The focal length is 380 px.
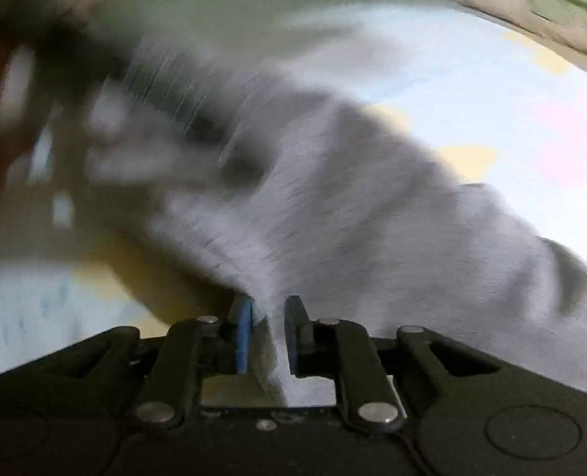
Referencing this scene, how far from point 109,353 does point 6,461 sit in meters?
0.037

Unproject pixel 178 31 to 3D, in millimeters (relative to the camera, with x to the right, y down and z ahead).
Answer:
(-188, -344, 544)

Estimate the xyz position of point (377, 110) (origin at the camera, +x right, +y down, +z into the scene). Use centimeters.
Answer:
(8.8, -12.9, 36.8)

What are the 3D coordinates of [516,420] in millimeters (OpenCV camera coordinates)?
(39, 32, 52)

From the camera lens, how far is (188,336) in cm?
8.5

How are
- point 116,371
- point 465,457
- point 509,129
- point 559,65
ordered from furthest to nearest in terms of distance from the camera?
1. point 559,65
2. point 509,129
3. point 116,371
4. point 465,457

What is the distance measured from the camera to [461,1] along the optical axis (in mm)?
591

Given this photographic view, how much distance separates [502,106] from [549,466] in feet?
1.399

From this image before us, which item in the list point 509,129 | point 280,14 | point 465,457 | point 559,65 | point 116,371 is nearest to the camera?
point 465,457

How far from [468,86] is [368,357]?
16.71 inches

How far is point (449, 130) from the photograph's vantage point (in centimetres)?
34.4

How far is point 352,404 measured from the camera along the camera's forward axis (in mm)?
60

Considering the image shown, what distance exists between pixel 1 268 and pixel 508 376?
0.371 metres

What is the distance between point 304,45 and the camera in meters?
0.476

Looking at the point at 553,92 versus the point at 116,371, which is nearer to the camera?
the point at 116,371

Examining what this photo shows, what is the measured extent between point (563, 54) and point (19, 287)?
0.796m

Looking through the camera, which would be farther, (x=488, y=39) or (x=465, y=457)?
(x=488, y=39)

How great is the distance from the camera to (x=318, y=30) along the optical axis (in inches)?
19.91

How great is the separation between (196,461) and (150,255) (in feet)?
0.816

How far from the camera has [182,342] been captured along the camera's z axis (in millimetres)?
82

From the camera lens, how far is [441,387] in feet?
0.211

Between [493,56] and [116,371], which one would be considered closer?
[116,371]

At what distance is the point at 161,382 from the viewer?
65 millimetres
